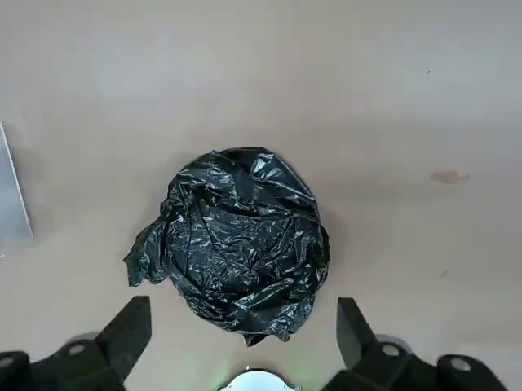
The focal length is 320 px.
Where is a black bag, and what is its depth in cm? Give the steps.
Pixel: (238, 238)
Edge pixels: (165, 200), (323, 280)
Size in the image = sqrt((323 - 165)^2 + (280 - 200)^2) = 177 px
Real size ≈ 32.8 cm
Distance from the camera = focal length * real size / size in the image = 320 * 32.8 / 177 = 59.3 cm
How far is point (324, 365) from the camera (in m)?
0.723
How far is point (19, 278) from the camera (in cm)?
65.8
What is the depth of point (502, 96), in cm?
54.3
